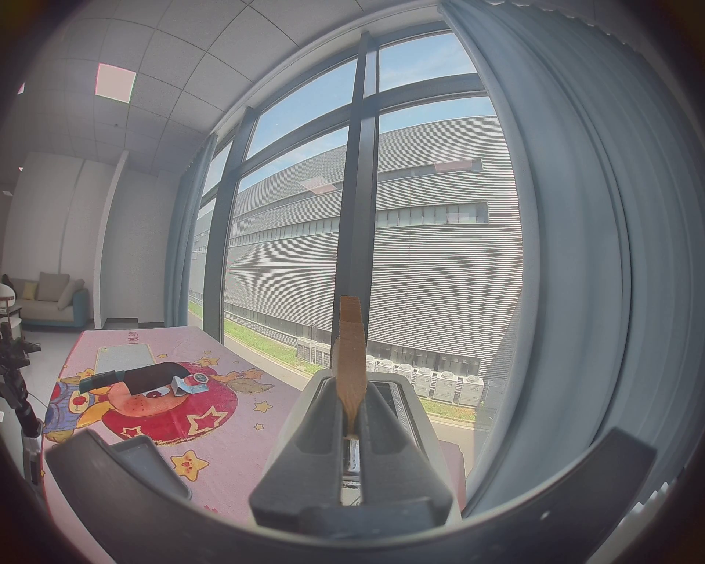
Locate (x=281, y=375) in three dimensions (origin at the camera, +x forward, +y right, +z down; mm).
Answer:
(1036, -426, 567)

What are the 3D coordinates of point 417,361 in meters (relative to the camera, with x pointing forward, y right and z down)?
(0.659, 0.243, 0.298)

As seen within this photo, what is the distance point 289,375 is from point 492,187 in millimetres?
1307

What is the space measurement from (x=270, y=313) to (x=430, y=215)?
1014mm

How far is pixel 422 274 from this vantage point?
2.205 ft

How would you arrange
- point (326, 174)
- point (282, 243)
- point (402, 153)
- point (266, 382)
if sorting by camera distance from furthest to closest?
point (282, 243) > point (326, 174) > point (402, 153) > point (266, 382)

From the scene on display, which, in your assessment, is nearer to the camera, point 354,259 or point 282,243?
point 354,259

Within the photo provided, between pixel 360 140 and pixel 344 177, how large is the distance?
19.0 centimetres

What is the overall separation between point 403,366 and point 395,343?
0.313 feet

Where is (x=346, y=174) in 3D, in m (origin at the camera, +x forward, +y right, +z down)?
(0.732, -0.022, -0.446)

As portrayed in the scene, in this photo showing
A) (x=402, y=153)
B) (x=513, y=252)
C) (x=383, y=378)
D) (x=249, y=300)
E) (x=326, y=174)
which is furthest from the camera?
(x=249, y=300)

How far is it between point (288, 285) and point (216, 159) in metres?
2.453

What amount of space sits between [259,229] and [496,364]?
4.913 ft

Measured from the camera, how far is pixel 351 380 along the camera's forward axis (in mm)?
80

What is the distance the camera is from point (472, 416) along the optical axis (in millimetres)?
535

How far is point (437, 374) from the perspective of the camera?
0.617 meters

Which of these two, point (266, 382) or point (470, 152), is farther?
point (470, 152)

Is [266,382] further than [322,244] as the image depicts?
No

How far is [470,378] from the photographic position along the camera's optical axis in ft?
1.820

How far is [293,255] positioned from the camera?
1016mm

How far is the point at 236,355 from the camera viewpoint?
1.911 ft

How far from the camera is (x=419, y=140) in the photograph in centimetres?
68.5

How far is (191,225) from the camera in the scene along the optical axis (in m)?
1.729
